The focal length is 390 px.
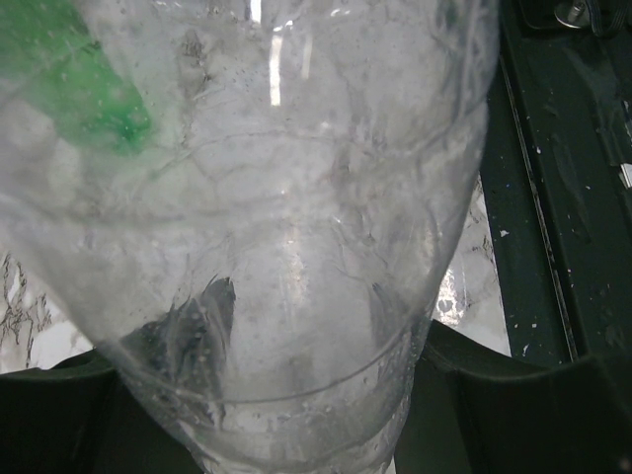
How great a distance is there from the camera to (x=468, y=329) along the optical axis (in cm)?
20.9

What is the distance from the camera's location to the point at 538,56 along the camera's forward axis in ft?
0.904

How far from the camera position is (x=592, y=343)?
203 mm

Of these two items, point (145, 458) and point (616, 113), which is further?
point (616, 113)

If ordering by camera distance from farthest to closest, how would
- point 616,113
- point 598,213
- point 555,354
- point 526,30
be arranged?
point 526,30, point 616,113, point 598,213, point 555,354

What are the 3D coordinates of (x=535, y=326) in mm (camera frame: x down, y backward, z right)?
(47, -211, 119)

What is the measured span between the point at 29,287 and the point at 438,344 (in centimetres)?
26.4

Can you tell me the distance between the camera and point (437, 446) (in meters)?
0.069

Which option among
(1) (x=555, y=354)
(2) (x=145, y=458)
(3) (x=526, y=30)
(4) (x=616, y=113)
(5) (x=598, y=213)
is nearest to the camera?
(2) (x=145, y=458)

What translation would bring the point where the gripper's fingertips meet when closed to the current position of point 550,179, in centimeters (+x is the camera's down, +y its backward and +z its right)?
(-5.8, -9.1, 15.2)

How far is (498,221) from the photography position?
0.770 ft

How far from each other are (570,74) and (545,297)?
0.534 ft

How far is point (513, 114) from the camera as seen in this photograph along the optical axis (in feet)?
0.871

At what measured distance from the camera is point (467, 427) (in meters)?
0.056

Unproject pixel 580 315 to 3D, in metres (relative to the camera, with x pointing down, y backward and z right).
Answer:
(0.040, -0.209, 0.143)

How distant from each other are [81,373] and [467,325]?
19.1 cm

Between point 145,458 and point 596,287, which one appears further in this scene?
point 596,287

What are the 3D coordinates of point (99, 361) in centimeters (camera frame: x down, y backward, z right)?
(2.4, -7.6, -4.4)

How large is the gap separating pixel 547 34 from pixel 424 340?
11.72 inches

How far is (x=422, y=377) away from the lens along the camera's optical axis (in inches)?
3.09

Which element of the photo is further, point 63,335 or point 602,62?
point 602,62

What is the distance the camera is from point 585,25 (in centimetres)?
27.4

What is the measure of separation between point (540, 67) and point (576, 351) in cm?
19.5

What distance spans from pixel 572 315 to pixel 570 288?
0.015 m

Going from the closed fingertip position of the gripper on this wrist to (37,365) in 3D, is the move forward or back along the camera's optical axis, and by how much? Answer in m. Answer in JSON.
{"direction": "forward", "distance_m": 0.075}

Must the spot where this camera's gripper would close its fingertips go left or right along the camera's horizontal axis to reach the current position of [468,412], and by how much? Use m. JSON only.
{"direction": "right", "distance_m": 0.028}

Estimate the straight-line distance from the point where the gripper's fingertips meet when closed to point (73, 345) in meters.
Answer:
0.165
